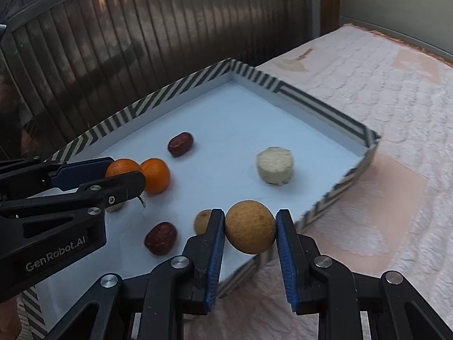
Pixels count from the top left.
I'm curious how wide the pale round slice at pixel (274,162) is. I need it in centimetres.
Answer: 2.9
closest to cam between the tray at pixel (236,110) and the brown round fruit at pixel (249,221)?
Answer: brown round fruit
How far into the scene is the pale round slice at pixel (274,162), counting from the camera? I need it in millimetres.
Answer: 190
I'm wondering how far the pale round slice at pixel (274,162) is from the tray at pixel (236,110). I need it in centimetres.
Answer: 11.0
